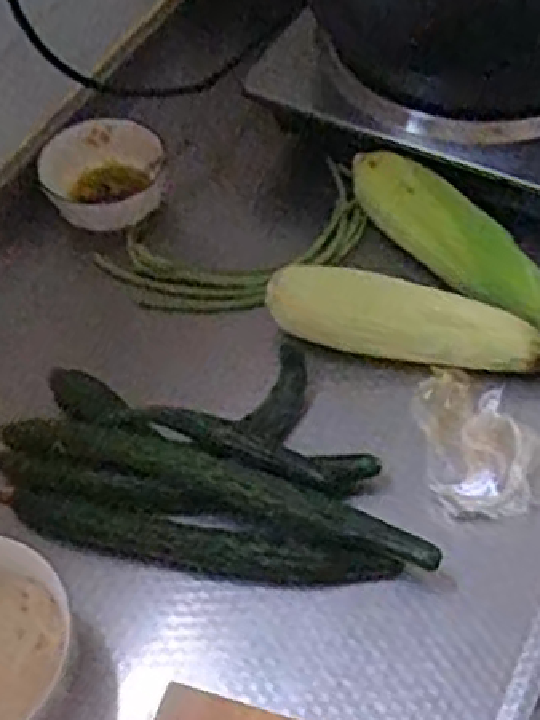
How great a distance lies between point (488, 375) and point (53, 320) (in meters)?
0.385

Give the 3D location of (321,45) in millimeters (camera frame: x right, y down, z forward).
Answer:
(49, -287, 857)

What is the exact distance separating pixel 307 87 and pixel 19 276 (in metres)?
0.310

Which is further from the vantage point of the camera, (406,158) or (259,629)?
(406,158)

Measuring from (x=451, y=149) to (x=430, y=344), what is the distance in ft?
0.620

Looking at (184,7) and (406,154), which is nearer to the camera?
(406,154)

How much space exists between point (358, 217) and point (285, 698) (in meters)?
0.435

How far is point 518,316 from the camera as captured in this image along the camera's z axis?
746mm

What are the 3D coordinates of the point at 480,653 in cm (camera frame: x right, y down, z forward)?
(14.7, 20.6, 62.8)

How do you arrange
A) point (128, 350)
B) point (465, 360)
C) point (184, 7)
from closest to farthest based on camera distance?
point (465, 360) → point (128, 350) → point (184, 7)

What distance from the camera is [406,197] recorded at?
810 mm

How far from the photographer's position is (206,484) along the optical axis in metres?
0.666

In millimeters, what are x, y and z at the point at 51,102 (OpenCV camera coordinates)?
(-193, -229, 849)

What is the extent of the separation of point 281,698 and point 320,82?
0.538 m

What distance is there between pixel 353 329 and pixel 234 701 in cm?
30.6

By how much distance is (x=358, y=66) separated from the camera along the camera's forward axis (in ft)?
4.055

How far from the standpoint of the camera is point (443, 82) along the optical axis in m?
1.255

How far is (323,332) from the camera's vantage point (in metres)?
0.764

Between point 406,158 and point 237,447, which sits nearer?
point 237,447

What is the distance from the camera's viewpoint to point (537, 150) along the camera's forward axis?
800 mm

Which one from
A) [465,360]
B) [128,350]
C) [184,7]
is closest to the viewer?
[465,360]

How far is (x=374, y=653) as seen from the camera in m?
0.633

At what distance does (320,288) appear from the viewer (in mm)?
754
